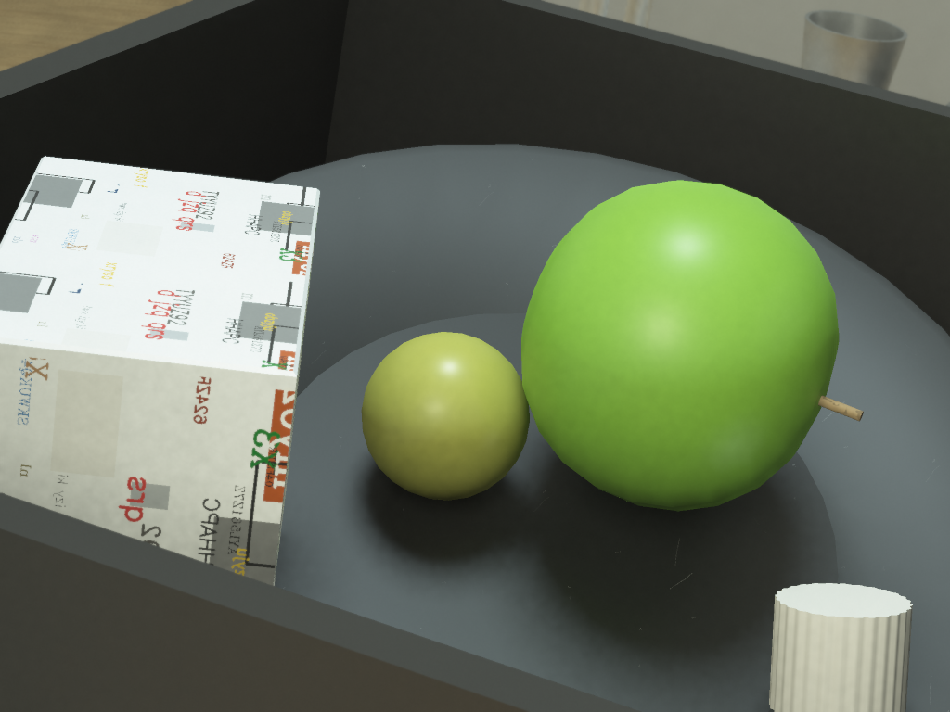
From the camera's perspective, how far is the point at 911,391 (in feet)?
2.266

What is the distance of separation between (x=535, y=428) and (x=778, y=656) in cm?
10.0

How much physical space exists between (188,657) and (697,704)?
0.219 meters

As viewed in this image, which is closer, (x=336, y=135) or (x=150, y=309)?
(x=150, y=309)

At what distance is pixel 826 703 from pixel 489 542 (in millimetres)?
95

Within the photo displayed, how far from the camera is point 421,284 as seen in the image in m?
0.701

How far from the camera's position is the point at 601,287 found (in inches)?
24.03

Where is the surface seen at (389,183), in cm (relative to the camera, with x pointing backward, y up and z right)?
(-71.6, 4.5, -2.2)

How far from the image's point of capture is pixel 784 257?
617 mm

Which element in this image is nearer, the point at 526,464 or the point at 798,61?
the point at 526,464

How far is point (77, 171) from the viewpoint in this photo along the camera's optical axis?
60.3 centimetres

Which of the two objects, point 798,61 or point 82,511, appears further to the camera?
point 798,61

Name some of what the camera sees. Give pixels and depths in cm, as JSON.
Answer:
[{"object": "cap", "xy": [840, 649], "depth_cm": 59.6}]

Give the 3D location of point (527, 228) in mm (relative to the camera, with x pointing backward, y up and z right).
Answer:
(-715, 33, 14)

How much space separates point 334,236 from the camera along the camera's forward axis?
0.702 m

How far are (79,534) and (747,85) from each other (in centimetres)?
38.2

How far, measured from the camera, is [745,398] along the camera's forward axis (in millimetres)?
607

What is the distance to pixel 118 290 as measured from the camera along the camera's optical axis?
1.749 ft
